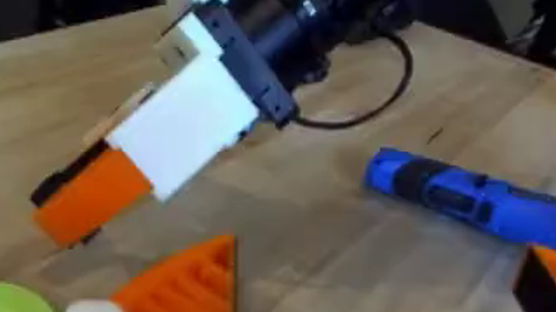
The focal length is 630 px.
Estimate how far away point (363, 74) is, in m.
0.773
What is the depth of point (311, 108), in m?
0.677
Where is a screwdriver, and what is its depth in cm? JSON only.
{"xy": [522, 217], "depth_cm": 49.8}
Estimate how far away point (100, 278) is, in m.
0.425
